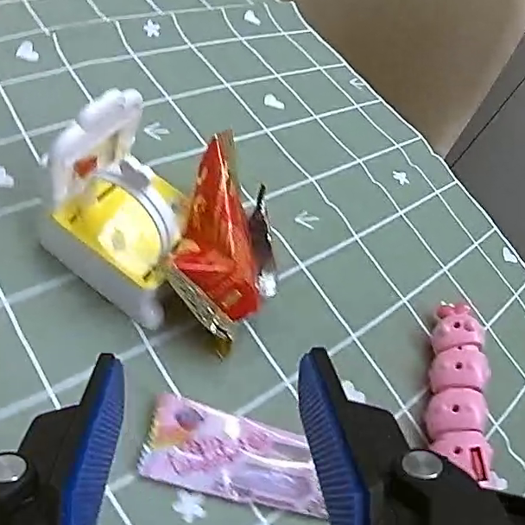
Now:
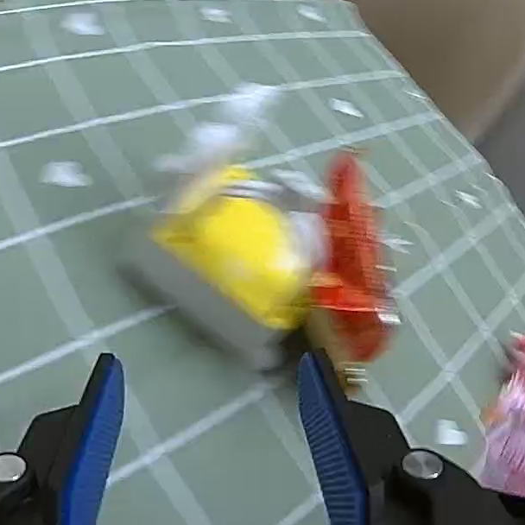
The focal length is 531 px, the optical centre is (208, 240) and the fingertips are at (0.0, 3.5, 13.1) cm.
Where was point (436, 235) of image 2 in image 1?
[360, 212]
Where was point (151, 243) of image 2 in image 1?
[56, 224]
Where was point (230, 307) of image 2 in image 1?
[116, 274]
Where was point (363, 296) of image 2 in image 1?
[225, 259]
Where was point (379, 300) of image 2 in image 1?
[238, 263]
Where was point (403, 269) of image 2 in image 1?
[311, 243]
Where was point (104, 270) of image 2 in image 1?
[25, 249]
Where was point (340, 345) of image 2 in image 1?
[209, 305]
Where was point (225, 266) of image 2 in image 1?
[105, 239]
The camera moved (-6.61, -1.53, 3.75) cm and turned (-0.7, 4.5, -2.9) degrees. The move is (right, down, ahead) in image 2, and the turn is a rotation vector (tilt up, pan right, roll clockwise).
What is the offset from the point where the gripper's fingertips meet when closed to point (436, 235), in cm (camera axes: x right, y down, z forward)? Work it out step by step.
In image 1: (360, 212)
Lens distortion: too large to triangulate
Estimated depth ≈ 29.8 cm
Right of the camera ≈ 13.7 cm
Down from the camera ≈ -0.3 cm
Offset = (right, down, depth) − fingertips = (13.7, -0.3, 29.8) − (0.0, 3.5, 13.1) = (13.7, -3.8, 16.7) cm
Is that point where the fingertips would close? no
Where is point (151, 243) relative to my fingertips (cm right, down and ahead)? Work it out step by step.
In image 1: (56, 224)
Lens distortion: small
Corrected for the turn = (56, 224) rotated by (0.7, -4.5, 2.9) degrees = (11, 208)
Disparity in x = 11 − 151 = -140 px
Pixels from centre = 11 − 208 = -197 px
Depth = (focal length × move right − pixels from centre × move ahead) / disparity = (531 × (-6.61) − (-197) × 3.75) / (-140) = (-3509.91 − (-738.75)) / (-140) = -2771.16 / (-140) = 19.8 cm
Right of the camera = (x − centre x) × depth / focal length = (151 − 208) × 19.8 / 531 = -2.1 cm
Down from the camera = (y − centre y) × depth / focal length = (243 − 240) × 19.8 / 531 = 0.1 cm
Offset = (right, down, depth) − fingertips = (-2.1, 0.1, 19.8) − (0.0, 3.5, 13.1) = (-2.1, -3.4, 6.7) cm
Is that point where the fingertips would close? no
